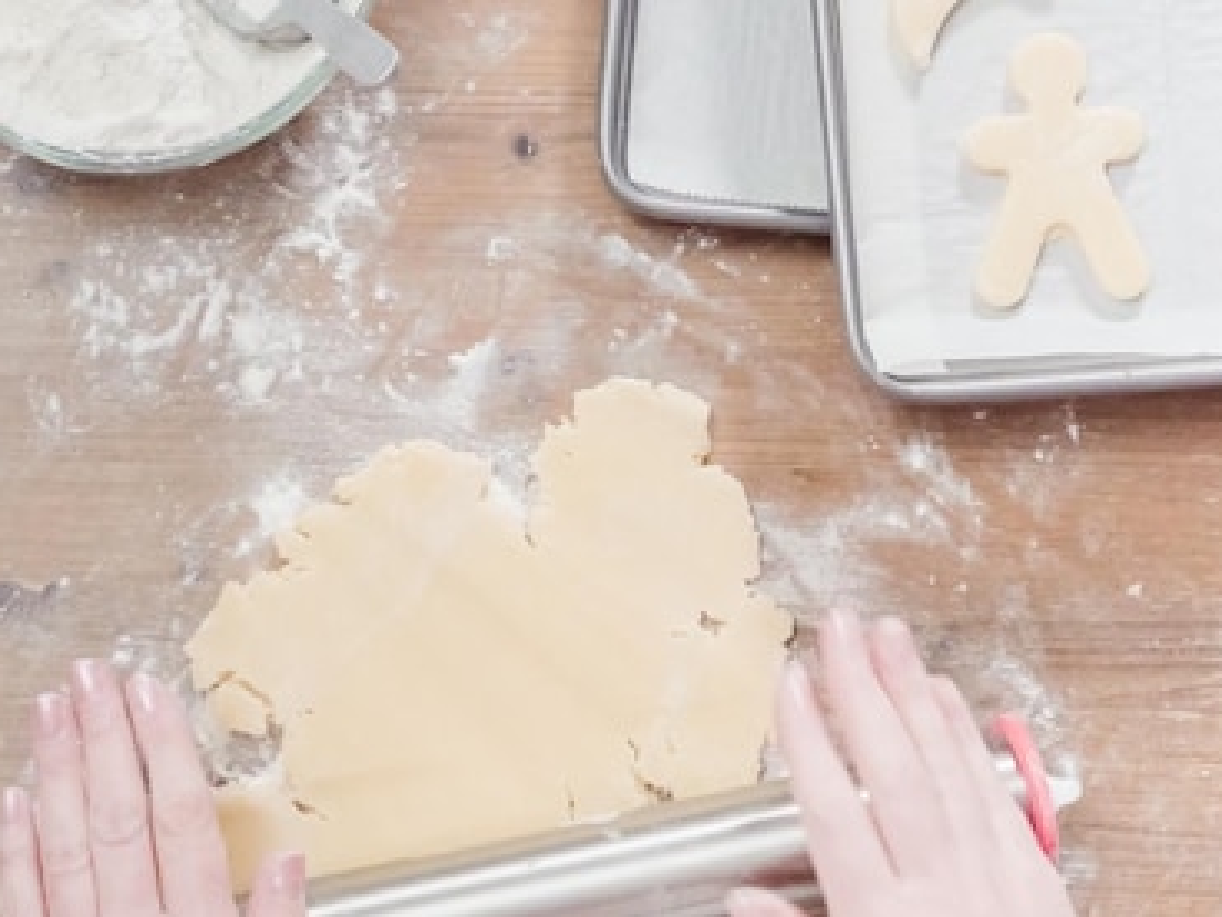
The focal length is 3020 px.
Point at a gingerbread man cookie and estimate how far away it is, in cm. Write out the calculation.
Position in the image: (1057, 177)
Endpoints: (1021, 300), (1047, 34)
Apparent size = sqrt((1047 - 1021)^2 + (300 - 34)^2) = 267 px
Real size ≈ 10.1 cm
Depth = focal length * real size / apparent size = 3020 * 10.1 / 267 = 114.2 cm
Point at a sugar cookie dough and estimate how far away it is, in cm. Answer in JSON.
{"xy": [499, 692], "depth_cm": 112.9}
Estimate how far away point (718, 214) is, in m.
1.148
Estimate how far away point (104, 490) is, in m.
1.149
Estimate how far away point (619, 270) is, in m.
1.160
